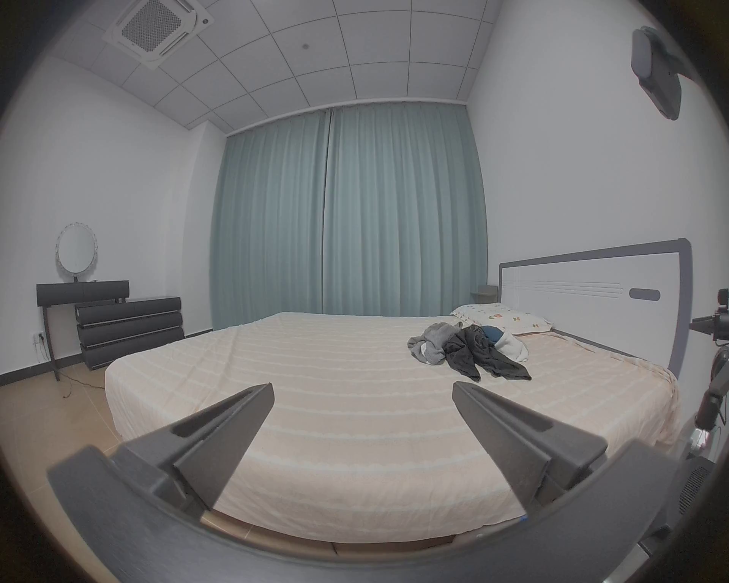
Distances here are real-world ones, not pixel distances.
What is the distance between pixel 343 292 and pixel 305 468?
1.748 m

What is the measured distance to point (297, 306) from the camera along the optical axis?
2.030 m

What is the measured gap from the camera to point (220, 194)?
2152 millimetres

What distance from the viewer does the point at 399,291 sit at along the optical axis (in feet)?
6.218

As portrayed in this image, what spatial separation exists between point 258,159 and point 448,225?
2436 millimetres

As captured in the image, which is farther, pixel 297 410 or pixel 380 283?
pixel 380 283

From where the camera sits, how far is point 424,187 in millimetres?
1823

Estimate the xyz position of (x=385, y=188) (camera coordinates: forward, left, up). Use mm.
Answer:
(1867, -225, 1053)

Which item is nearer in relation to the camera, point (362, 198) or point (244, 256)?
point (362, 198)

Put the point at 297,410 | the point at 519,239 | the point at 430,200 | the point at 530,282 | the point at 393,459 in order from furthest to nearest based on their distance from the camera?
the point at 430,200, the point at 519,239, the point at 530,282, the point at 297,410, the point at 393,459

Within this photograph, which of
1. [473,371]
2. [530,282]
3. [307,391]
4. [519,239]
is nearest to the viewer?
[307,391]

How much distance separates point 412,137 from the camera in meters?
1.803

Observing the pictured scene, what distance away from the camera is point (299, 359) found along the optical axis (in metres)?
0.702

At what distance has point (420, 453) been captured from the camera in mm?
281

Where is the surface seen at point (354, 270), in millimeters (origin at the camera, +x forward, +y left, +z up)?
(1945, 87, 201)

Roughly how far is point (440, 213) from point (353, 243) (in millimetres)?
933

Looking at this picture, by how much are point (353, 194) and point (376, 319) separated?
1.301 meters

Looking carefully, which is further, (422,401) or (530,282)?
(530,282)

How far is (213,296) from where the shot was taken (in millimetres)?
2226

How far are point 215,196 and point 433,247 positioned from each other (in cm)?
288.2

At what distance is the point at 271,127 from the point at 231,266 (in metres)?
1.944

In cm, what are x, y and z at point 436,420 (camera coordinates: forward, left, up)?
(36.6, -16.0, -28.4)

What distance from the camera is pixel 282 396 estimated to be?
450 millimetres
